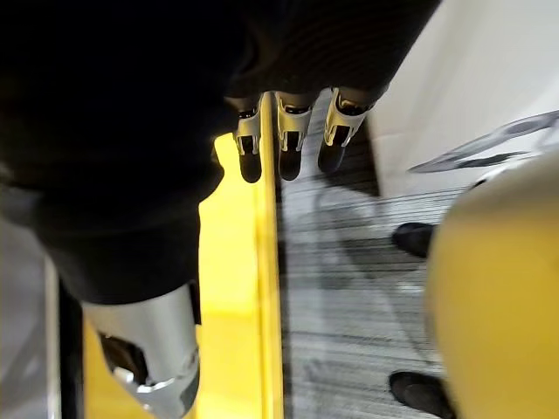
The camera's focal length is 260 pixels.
In this photo, of the surface at (293, 168) and the surface at (213, 164), the one closer to the camera is the surface at (213, 164).
The camera is separated from the surface at (494, 214) by 0.123 metres.
From where the picture was taken, the surface at (362, 206) is about 0.528 metres away.
The surface at (494, 214) and the surface at (430, 367) are 0.470 metres apart.
The camera sees the surface at (430, 367) at a depth of 0.469 metres.
The actual distance between the surface at (213, 164) and the surface at (222, 171) is close to 0.006 metres.
Measured in 3D, the distance from the surface at (362, 206) to the surface at (293, 168) is 0.404 metres.
